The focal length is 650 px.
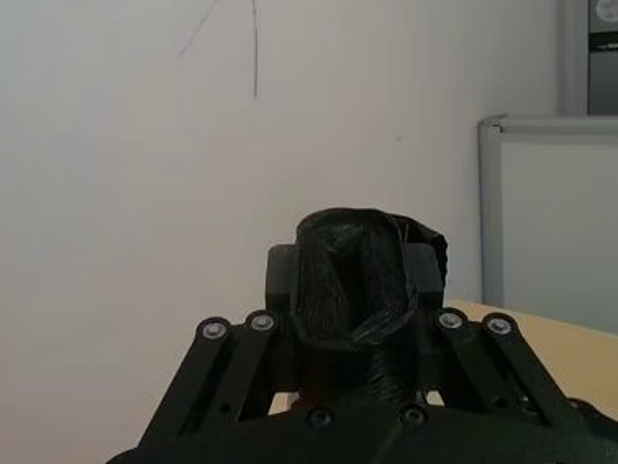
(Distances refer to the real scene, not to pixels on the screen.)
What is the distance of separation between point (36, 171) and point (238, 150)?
0.174m

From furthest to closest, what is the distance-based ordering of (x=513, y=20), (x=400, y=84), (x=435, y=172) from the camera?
(x=513, y=20) → (x=435, y=172) → (x=400, y=84)

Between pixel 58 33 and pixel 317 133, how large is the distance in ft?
0.876

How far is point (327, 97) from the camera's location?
61.0 centimetres

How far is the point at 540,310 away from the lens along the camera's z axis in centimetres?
96.2

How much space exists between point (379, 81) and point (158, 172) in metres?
0.288

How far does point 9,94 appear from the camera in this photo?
39.0 cm

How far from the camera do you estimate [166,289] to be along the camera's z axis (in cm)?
51.3

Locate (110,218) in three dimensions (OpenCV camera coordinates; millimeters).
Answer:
(-140, -10, 462)

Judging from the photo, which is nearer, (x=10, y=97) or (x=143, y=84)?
(x=10, y=97)

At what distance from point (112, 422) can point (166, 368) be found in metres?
0.058

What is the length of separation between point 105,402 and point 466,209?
58.4cm

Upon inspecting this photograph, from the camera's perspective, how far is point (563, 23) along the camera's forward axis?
41.70 inches

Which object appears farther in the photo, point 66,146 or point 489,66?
point 489,66

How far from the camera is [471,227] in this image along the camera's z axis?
930mm

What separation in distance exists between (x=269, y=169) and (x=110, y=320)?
0.189 metres

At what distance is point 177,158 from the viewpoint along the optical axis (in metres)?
0.496

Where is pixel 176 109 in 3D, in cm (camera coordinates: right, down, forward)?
(-9.9, -9.2, 48.4)

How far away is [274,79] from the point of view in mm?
554

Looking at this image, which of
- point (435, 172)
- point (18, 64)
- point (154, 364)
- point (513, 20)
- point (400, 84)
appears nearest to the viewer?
point (18, 64)

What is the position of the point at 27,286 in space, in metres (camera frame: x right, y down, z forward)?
(-0.182, 0.035, 0.423)

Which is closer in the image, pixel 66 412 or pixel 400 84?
pixel 66 412

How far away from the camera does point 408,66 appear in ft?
2.328
